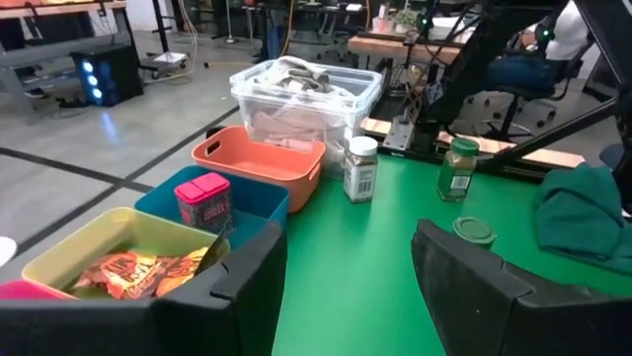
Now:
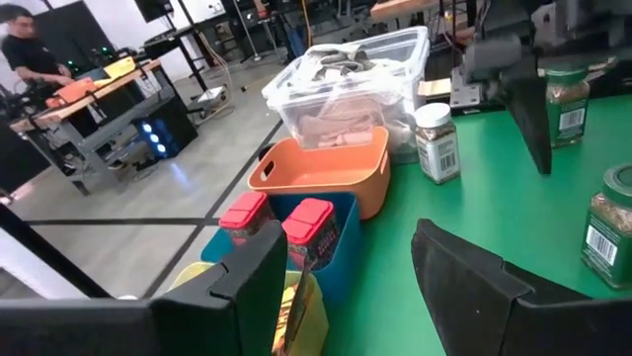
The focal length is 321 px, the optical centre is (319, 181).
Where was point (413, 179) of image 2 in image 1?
[334, 193]
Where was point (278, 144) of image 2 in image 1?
[229, 129]
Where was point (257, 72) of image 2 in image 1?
[225, 54]
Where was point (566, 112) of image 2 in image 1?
[457, 176]
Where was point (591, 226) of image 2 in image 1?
hidden
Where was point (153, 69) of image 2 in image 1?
[115, 9]
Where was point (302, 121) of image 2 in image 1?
[257, 115]
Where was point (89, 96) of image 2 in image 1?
[28, 8]
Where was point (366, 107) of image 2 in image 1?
[314, 122]
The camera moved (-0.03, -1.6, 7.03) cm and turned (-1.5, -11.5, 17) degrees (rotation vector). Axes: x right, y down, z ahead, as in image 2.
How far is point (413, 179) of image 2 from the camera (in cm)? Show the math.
In image 1: (334, 193)
Lens distortion: small
Without the rotation = (334, 193) rotated by (1.5, 11.5, -17) degrees = (401, 170)
Disparity in x = 401 - 413 = -12 px
Pixels from centre = 401 - 319 = 82 px
Depth = (focal length · move right - pixels from centre · move ahead) / disparity = (321 · (-0.03) - 82 · 7.03) / (-12) = (-9.63 - 576.46) / (-12) = -586.09 / (-12) = 48.8 cm
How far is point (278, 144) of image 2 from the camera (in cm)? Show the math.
In image 1: (229, 129)
Lens distortion: small
Without the rotation = (229, 129) rotated by (1.5, 11.5, -17) degrees = (283, 141)
Disparity in x = 283 - 278 = 5 px, too small to triangulate
Estimated depth ≈ 56.1 cm
